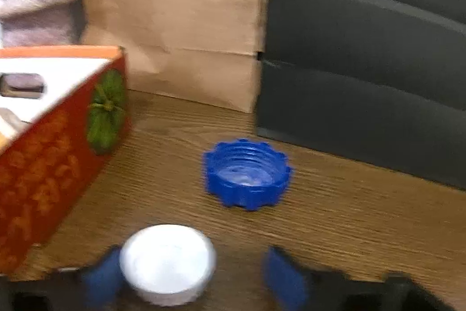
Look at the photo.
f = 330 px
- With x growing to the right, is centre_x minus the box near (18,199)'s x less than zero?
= no
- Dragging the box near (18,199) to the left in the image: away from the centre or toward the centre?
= away from the centre
